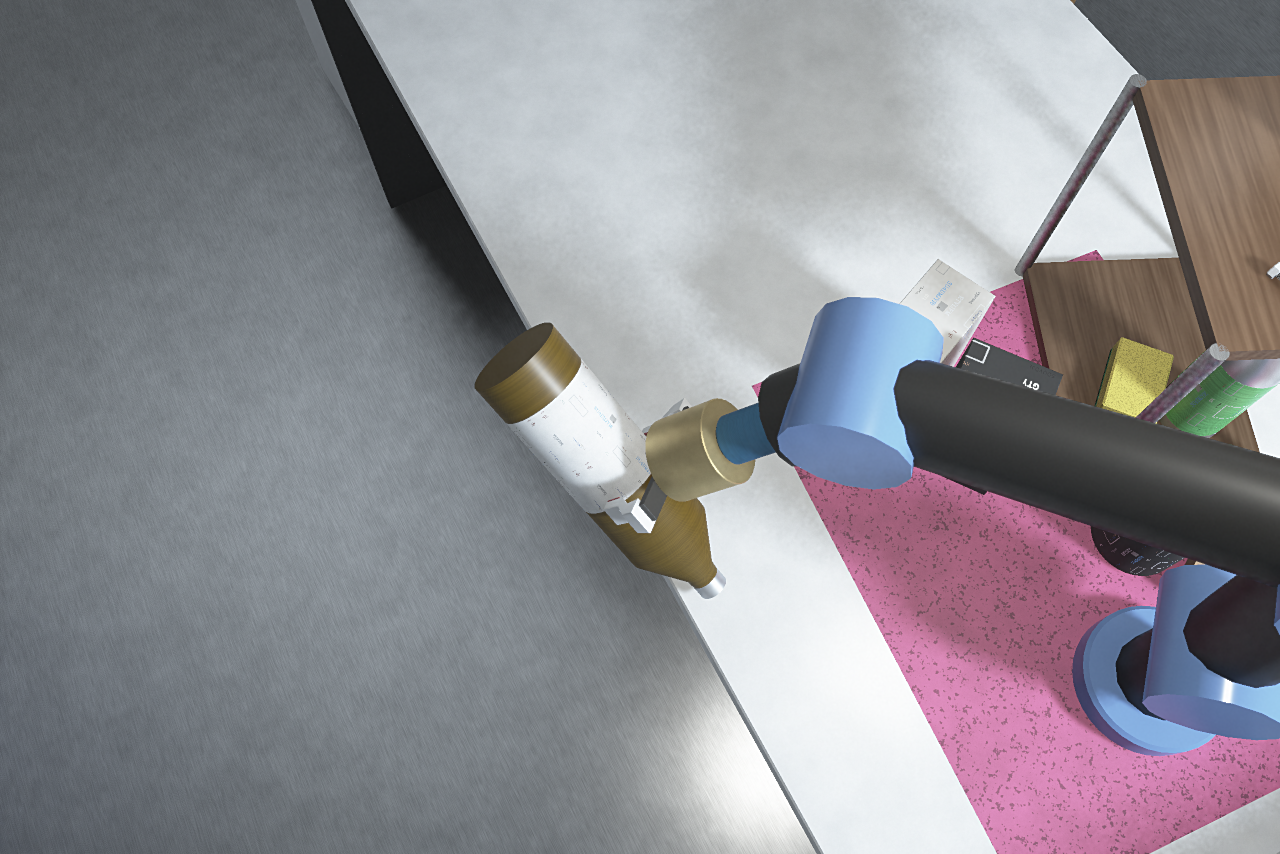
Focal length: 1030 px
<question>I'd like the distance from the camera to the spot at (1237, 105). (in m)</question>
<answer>0.89m</answer>
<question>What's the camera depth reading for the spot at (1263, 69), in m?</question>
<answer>2.45m</answer>
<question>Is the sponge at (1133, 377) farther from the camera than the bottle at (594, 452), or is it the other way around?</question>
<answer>the sponge</answer>
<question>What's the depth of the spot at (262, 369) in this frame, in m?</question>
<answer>2.14m</answer>
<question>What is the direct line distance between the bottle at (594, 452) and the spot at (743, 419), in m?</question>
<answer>0.14m</answer>
